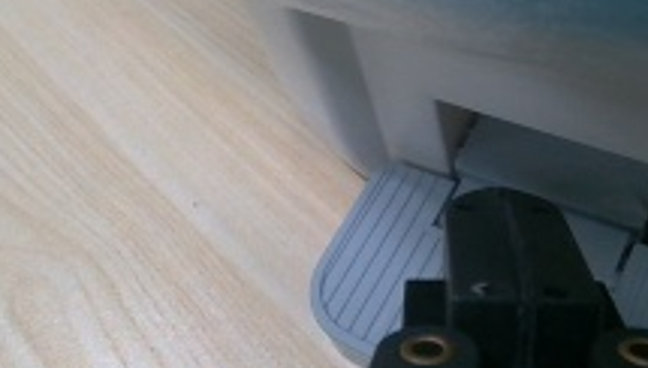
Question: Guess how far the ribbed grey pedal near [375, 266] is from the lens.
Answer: 0.098m

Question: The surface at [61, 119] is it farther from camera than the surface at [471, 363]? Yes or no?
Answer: yes

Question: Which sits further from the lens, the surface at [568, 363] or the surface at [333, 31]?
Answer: the surface at [333, 31]

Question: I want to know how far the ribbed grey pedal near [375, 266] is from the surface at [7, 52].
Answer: 0.153m

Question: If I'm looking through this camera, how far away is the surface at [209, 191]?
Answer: 0.154m

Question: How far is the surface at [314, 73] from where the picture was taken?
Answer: 0.116m

